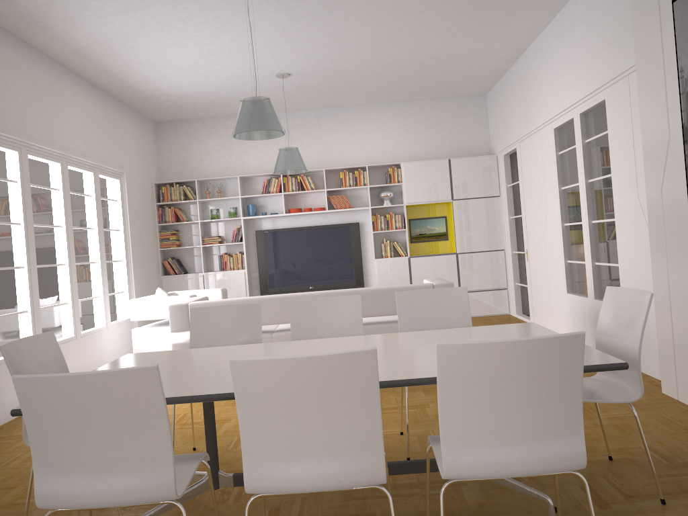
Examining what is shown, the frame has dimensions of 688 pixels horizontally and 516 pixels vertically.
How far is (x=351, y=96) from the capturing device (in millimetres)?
8988

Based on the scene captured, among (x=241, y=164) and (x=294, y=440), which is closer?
(x=294, y=440)

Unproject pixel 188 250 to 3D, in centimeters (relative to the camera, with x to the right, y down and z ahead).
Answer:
(-250, 8, 958)

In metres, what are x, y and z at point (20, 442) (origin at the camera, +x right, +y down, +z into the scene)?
(-2.39, 1.46, 4.41)

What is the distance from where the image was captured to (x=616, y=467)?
3.08 m

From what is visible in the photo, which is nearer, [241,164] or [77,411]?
[77,411]

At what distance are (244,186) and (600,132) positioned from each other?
223 inches

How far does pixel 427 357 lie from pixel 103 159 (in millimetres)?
6043

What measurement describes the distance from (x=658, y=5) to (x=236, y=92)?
5.60 meters

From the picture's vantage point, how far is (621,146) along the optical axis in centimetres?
504

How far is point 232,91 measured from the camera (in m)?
8.17

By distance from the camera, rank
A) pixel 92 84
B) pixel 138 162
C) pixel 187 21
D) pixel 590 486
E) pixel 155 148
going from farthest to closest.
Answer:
pixel 155 148 → pixel 138 162 → pixel 92 84 → pixel 187 21 → pixel 590 486

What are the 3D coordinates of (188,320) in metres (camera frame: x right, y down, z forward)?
(-1.42, 0.69, 5.46)

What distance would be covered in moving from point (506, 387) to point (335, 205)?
7.50 meters

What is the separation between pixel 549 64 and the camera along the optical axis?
260 inches

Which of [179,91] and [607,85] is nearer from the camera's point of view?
[607,85]

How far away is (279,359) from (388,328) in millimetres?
3638

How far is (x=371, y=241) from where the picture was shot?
926 cm

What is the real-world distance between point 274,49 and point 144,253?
12.2ft

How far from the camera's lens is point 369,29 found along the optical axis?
624 centimetres

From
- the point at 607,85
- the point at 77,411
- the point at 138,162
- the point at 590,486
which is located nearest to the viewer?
the point at 77,411

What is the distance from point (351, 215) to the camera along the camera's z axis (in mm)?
9534

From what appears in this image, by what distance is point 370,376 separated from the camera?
6.28 ft
